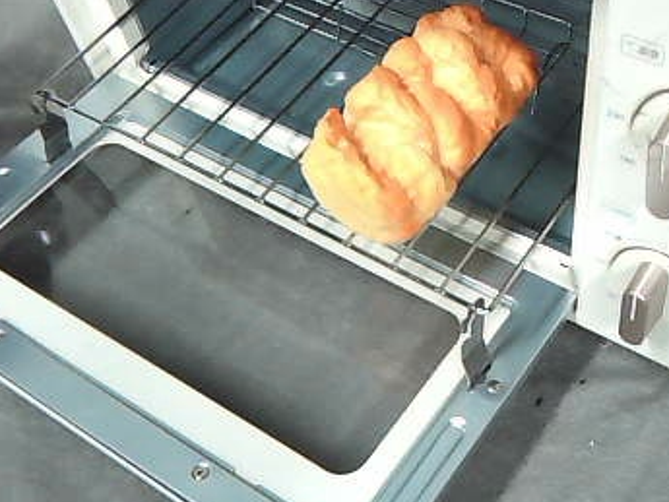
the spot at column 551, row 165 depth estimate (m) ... 0.427
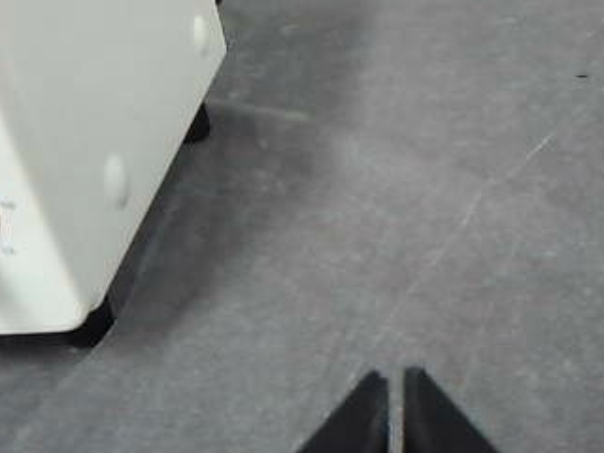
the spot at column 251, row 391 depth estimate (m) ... 0.291
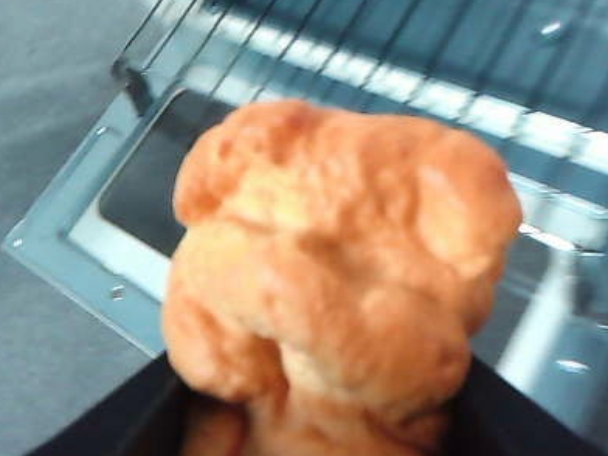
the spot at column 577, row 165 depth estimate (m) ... 0.299
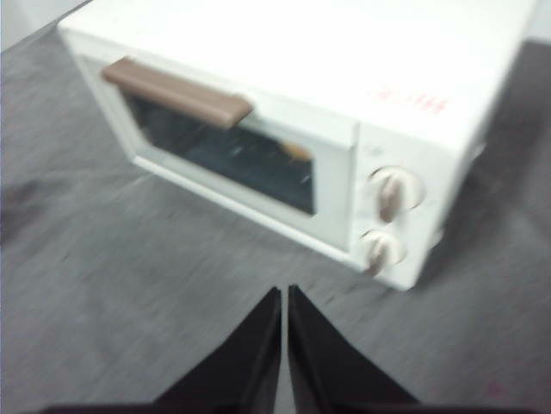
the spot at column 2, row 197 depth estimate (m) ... 0.517
